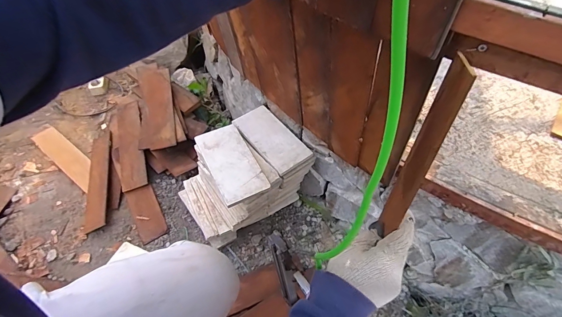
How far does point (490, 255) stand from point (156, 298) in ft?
1.99

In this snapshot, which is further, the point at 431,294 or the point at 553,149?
the point at 431,294

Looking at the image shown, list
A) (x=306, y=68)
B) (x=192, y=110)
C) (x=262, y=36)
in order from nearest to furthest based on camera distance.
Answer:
(x=306, y=68)
(x=262, y=36)
(x=192, y=110)

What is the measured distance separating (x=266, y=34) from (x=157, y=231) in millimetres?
621

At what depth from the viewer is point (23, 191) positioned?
3.212ft

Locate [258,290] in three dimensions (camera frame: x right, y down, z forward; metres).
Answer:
(-0.055, 0.323, 0.764)

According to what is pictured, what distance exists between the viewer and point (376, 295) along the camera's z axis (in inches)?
15.12

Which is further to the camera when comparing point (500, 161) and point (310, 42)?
point (500, 161)

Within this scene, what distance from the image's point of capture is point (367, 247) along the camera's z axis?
408 mm

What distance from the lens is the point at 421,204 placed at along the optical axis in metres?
0.61

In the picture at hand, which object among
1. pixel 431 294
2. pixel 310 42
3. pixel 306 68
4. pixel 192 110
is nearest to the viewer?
pixel 310 42

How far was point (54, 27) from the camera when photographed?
0.678ft

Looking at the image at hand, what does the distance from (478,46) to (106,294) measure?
0.55 m

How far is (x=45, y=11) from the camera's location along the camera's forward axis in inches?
7.85

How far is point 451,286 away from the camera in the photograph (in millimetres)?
718

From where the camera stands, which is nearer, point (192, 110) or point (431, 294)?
point (431, 294)

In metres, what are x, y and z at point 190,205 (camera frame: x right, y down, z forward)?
(-0.254, 0.131, 0.884)

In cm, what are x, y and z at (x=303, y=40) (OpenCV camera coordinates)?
(3.7, -18.9, 50.4)

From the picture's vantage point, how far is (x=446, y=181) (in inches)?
21.62

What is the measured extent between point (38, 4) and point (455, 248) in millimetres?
735

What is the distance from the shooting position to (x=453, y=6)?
0.28m

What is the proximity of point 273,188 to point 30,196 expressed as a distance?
80.4 cm

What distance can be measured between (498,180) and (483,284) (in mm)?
260
